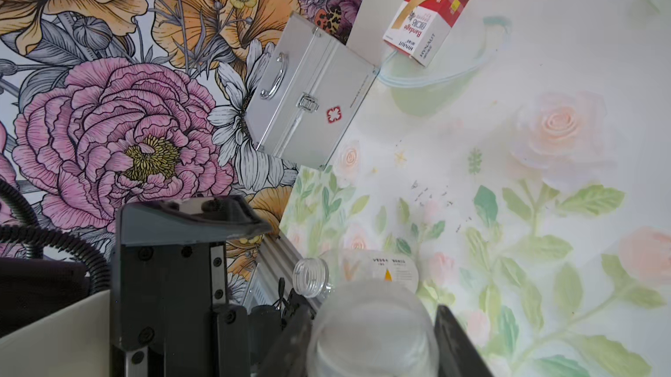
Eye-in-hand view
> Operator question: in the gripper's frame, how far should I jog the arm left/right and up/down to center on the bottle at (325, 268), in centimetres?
In gripper coordinates, pointing the fingers straight at the bottle at (325, 268) calls for a shift of 5.5 cm to the left and 17.4 cm down.
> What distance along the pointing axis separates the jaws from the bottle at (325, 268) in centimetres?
It's 18.1 cm.
